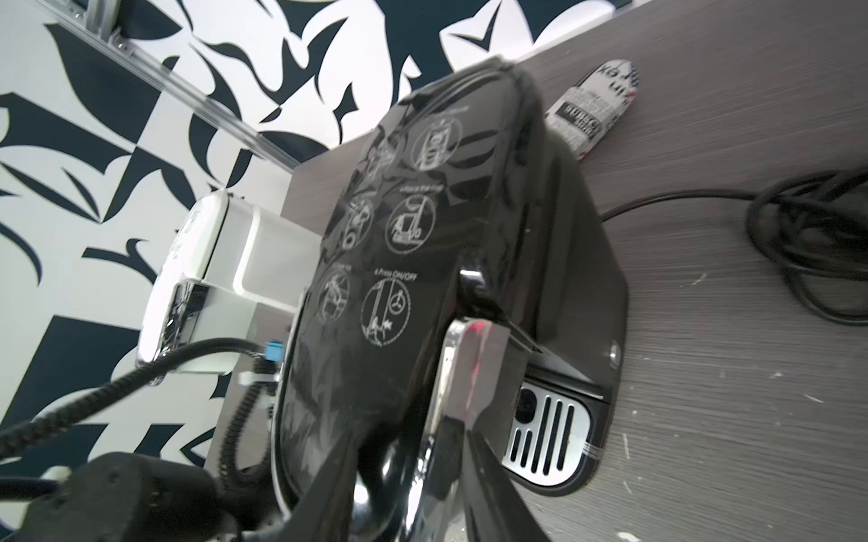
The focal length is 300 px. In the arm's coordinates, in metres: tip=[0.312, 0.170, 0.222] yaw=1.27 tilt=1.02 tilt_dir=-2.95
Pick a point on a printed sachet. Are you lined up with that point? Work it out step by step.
Printed sachet: at (596, 107)
Spot straight below the gripper: (421, 446)
Gap right in the image ≈ 0.067 m
Gap up in the image ≈ 0.256 m
Image right, in the arm's axes = (cos(yaw), sin(yaw)) = (cos(1.27), sin(1.27)) = (0.296, 0.955)
Image up, in the arm's axes = (-sin(yaw), cos(yaw)) = (-0.955, 0.296)
Move = gap right × image right + gap up × image up = 0.067 × (0.296, 0.955) + 0.256 × (-0.955, 0.296) = (-0.225, 0.140) m
New position = tip + move = (0.312, 0.170) + (-0.225, 0.140) = (0.087, 0.310) m
Distance to move = √((-0.225)² + 0.140²) = 0.265 m
Lined up (within 0.02 m)? 0.265 ≥ 0.02, so no
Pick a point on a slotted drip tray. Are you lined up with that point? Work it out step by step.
Slotted drip tray: at (545, 436)
Spot straight below the gripper: (421, 446)
Gap right in the image ≈ -0.024 m, after correcting for the viewing angle (in raw pixels, the point is right of the landing spot)
Gap up in the image ≈ -0.010 m, after correcting for the viewing angle (in raw pixels, the point is above the landing spot)
Image right, in the arm's axes = (cos(yaw), sin(yaw)) = (cos(1.27), sin(1.27)) = (0.296, 0.955)
Image up, in the arm's axes = (-sin(yaw), cos(yaw)) = (-0.955, 0.296)
Move = gap right × image right + gap up × image up = -0.024 × (0.296, 0.955) + (-0.010) × (-0.955, 0.296) = (0.002, -0.026) m
New position = tip + move = (0.312, 0.170) + (0.002, -0.026) = (0.314, 0.144) m
Distance to move = √(0.002² + (-0.026)²) = 0.026 m
Lined up (within 0.02 m)? 0.026 ≥ 0.02, so no
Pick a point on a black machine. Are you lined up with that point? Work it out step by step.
Black machine: at (399, 281)
Spot straight below the gripper: (421, 446)
Gap right in the image ≈ -0.005 m
Gap up in the image ≈ 0.050 m
Image right, in the arm's axes = (cos(yaw), sin(yaw)) = (cos(1.27), sin(1.27)) = (0.296, 0.955)
Image up, in the arm's axes = (-sin(yaw), cos(yaw)) = (-0.955, 0.296)
Move = gap right × image right + gap up × image up = -0.005 × (0.296, 0.955) + 0.050 × (-0.955, 0.296) = (-0.049, 0.010) m
New position = tip + move = (0.312, 0.170) + (-0.049, 0.010) = (0.263, 0.180) m
Distance to move = √((-0.049)² + 0.010²) = 0.050 m
Lined up (within 0.02 m)? 0.050 ≥ 0.02, so no
